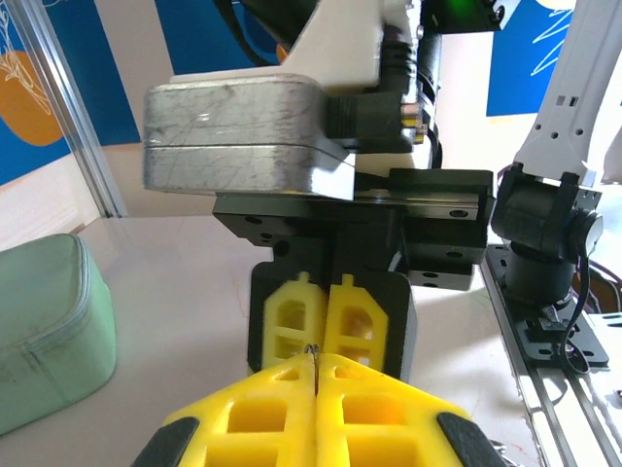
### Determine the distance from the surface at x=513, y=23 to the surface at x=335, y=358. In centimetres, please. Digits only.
65.0

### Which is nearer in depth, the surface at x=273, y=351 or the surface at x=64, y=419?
surface at x=273, y=351

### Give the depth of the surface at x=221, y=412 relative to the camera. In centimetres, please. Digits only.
6.7

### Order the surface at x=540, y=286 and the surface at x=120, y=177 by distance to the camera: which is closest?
surface at x=540, y=286

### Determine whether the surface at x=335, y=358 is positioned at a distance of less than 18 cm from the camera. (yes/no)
Yes

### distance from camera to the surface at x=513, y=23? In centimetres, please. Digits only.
55.9

